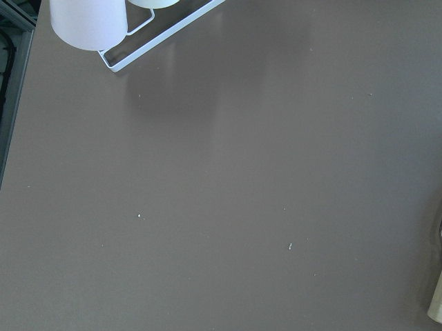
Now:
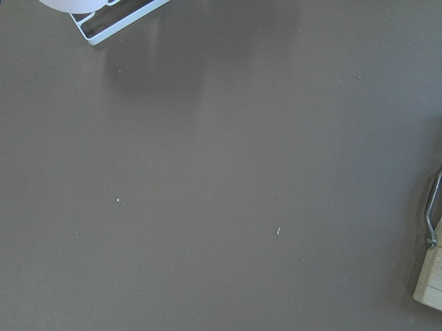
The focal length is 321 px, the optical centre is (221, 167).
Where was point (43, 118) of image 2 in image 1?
[72, 140]
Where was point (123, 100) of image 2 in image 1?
[143, 122]
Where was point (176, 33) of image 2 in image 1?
[191, 57]
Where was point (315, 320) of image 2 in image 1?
out of view
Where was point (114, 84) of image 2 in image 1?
[134, 108]
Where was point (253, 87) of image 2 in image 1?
[265, 107]
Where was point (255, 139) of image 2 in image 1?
[267, 157]
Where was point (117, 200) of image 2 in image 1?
[138, 216]
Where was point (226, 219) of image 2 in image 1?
[239, 234]
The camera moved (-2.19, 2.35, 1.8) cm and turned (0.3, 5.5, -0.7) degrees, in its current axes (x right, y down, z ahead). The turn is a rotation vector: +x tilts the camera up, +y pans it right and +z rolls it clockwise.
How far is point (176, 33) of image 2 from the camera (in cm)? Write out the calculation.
Match in image 1: (191, 57)
Lens distortion: small
Corrected for the turn = (191, 57) rotated by (-0.3, -5.5, 0.7) degrees = (161, 57)
Parallax in y = 57 − 33 = 24 px
Pixels from centre = 57 − 167 = -110 px
Depth = (focal length × move down − pixels from centre × move ahead) ÷ parallax = (321 × 2.35 − (-110) × 1.8) ÷ 24 = (754.35 − (-198)) ÷ 24 = 952.35 ÷ 24 = 39.7 cm
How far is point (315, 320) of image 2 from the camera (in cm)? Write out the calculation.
Match in image 1: out of view, so can't triangulate
Depth by eye ≈ 35.9 cm
